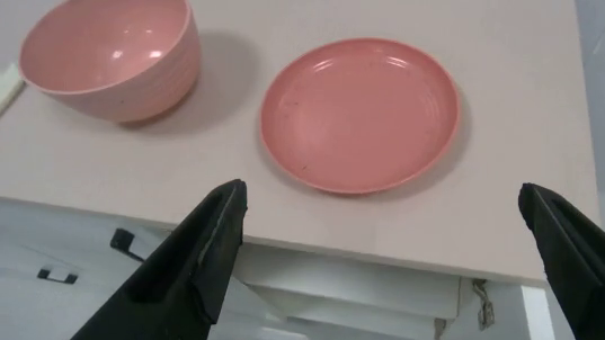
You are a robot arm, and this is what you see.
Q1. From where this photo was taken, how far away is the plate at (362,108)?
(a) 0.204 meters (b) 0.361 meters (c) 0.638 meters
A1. b

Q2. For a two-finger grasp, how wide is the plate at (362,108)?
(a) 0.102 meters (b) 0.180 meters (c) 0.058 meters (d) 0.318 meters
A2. b

